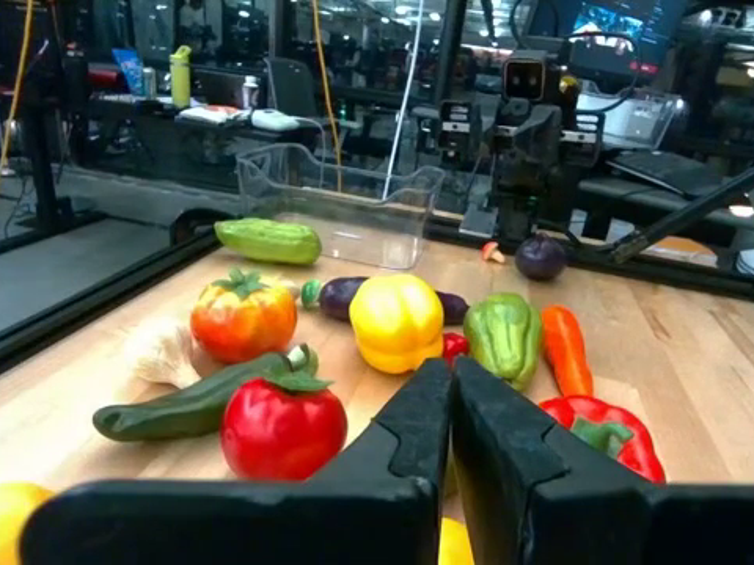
If you cut the photo vertically between the yellow pepper at pixel [395, 311] and the dark eggplant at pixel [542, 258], would the dark eggplant be on the right-hand piece?
yes
Printed on a clear overhead transparency and flipped over, which side of the yellow pepper at pixel [395, 311] would the dark eggplant show up on, left or right?
left
Which half of the photo could be discarded by mistake without losing the red pepper at pixel [600, 422], right or left?
left
If a second camera were placed far out along the first camera's view direction, facing back at it, which object would it see as closer, the red pepper at pixel [600, 422] or the yellow pepper at pixel [395, 311]?
the yellow pepper
With +z pointing forward from the camera, does the dark eggplant have the lesser z coordinate compared with the yellow pepper at pixel [395, 311]?
no
If a robot asked for the item further left, in the camera's view, chose wrongly, which did it take, the tomato at pixel [245, 311] or the red pepper at pixel [600, 422]?
the red pepper
